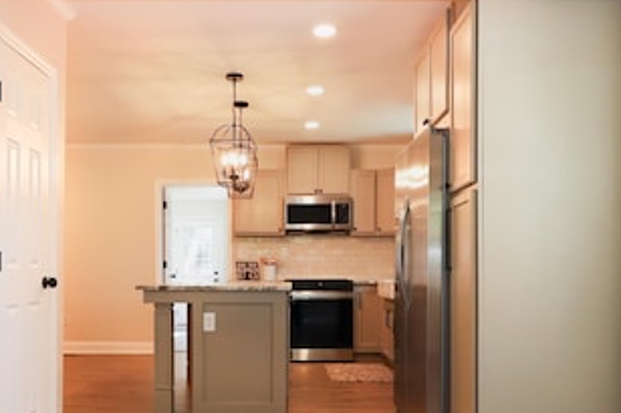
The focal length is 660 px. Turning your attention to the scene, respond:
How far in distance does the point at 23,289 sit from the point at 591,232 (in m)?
2.76

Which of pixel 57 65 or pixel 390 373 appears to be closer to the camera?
pixel 57 65

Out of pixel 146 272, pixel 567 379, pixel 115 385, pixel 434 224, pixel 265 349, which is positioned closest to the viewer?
pixel 567 379

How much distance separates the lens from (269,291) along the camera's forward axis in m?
4.61

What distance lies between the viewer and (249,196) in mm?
7256

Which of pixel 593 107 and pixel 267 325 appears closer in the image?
pixel 593 107

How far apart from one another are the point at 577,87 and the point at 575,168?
1.21 ft

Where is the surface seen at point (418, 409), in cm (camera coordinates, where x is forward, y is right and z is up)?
(371, 61, -116)

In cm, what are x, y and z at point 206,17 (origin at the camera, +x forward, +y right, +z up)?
(398, -61, 111)

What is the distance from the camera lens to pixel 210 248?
853 centimetres

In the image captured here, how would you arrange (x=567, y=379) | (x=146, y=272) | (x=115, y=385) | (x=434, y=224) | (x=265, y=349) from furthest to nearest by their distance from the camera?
(x=146, y=272)
(x=115, y=385)
(x=265, y=349)
(x=434, y=224)
(x=567, y=379)

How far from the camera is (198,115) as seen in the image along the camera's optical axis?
657cm

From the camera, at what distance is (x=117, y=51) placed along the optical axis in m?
4.63

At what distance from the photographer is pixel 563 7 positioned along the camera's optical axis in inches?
121

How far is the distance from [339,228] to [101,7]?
4327 mm

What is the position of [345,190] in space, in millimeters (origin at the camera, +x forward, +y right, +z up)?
(7752, 410, 175)

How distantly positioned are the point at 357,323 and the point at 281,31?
156 inches

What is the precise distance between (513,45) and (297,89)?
2743mm

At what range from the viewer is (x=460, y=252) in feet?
10.9

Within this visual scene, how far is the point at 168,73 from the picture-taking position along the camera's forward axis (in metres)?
5.14

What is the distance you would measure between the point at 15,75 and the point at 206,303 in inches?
78.5

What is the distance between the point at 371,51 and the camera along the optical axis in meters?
4.65

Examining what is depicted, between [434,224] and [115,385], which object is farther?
[115,385]
